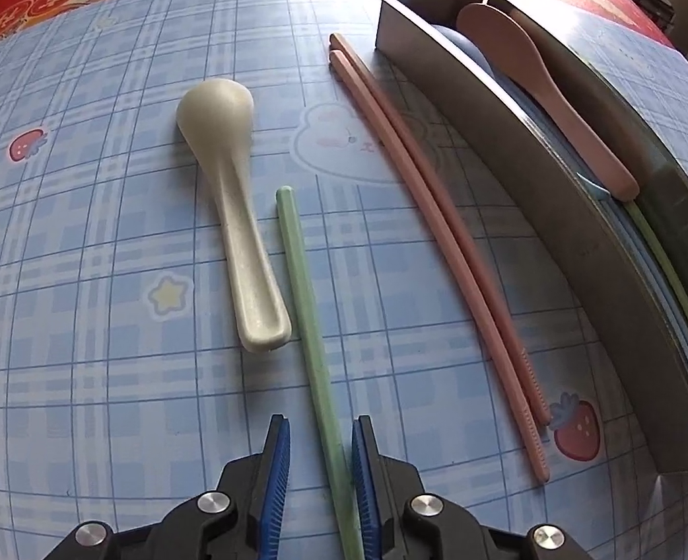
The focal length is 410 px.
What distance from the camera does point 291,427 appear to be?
12.6 cm

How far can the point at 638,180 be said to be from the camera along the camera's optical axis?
0.565ft

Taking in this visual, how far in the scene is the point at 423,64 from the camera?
18.2 cm

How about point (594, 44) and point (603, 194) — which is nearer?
point (603, 194)

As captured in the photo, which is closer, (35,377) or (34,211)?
(35,377)

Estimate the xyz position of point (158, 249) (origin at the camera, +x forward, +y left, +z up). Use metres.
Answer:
(0.148, 0.072, 0.013)

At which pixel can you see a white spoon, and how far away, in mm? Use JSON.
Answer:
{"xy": [228, 193], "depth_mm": 152}

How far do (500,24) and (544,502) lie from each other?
24.4 centimetres

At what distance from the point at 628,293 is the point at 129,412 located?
185mm

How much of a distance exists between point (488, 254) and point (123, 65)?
0.232 m

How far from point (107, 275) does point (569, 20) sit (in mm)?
420

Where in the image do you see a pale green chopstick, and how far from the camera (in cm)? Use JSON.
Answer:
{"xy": [305, 306], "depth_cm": 14.0}

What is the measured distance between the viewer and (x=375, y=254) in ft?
0.507

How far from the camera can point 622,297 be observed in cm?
12.8

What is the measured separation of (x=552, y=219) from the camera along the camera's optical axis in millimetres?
153

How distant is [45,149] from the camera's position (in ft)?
0.551

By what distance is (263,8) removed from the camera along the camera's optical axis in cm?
23.0

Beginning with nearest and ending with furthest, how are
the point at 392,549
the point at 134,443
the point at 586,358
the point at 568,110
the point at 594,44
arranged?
the point at 392,549 → the point at 134,443 → the point at 586,358 → the point at 568,110 → the point at 594,44

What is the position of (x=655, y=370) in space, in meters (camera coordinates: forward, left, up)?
(0.120, -0.121, -0.030)
